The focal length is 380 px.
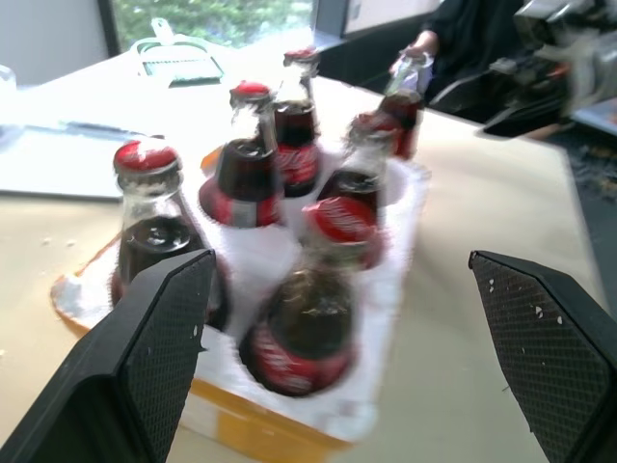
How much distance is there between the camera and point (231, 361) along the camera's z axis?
0.192 m

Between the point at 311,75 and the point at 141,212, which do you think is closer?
the point at 141,212

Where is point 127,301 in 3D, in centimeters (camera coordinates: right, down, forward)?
(-3.3, 1.3, 7.0)

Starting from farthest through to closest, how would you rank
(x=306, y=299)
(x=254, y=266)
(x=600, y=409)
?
(x=254, y=266), (x=306, y=299), (x=600, y=409)

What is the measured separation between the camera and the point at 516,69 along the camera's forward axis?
331 millimetres

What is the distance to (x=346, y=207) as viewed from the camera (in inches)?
6.43

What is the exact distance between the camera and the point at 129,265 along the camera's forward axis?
7.14 inches

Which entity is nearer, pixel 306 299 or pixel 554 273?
pixel 554 273

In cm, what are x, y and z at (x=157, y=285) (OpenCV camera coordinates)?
(-2.9, 1.0, 7.3)

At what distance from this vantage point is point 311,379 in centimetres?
18.3

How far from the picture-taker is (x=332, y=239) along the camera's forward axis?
15.4 centimetres

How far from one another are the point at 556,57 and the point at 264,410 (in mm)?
356

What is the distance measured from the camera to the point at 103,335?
6.2 cm

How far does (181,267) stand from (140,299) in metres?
0.015

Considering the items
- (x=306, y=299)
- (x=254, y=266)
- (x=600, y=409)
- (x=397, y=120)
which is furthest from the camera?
(x=397, y=120)

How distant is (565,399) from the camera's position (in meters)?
0.065

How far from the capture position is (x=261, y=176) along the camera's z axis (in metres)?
0.254

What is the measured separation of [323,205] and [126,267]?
0.329 ft

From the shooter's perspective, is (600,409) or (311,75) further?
(311,75)

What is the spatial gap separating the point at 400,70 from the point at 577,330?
356 millimetres

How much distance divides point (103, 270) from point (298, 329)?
11.2 cm

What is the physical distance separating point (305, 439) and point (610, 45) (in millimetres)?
375

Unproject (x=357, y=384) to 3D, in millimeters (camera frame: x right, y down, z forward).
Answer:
(25, 77, 194)
